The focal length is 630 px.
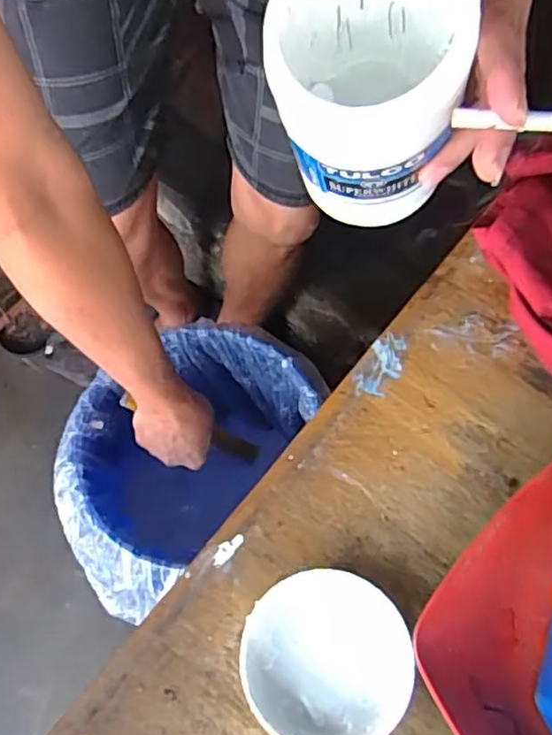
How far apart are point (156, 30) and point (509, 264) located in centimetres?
40.1

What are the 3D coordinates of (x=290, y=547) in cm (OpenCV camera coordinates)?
(0.9, 10.8, 37.5)

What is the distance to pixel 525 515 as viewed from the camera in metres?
0.37

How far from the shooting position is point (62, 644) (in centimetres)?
96.3

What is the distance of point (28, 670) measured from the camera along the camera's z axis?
3.110 feet

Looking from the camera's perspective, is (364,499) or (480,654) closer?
(480,654)

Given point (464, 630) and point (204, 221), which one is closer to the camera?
point (464, 630)

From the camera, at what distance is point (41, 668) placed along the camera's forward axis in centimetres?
94.8

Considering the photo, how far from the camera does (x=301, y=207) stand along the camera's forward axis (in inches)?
26.90

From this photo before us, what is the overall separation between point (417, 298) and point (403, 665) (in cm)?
24.4

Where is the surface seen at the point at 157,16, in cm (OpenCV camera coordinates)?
(-11.1, -32.5, 59.0)

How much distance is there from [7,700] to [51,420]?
455 millimetres

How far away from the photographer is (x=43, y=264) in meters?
0.40

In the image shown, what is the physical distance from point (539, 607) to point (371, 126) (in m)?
0.28

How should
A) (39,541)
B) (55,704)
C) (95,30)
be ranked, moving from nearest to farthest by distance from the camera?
(95,30) < (55,704) < (39,541)

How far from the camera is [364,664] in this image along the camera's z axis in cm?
34.5

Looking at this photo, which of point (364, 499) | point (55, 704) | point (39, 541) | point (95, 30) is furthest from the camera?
point (39, 541)

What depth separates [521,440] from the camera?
1.335ft

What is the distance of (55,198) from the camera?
0.39m

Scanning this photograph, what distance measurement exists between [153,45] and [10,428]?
2.513 ft

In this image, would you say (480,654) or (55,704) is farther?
(55,704)

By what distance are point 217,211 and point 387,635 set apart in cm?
81.9

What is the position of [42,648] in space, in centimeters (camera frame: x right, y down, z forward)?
(-36.9, 44.4, 96.1)
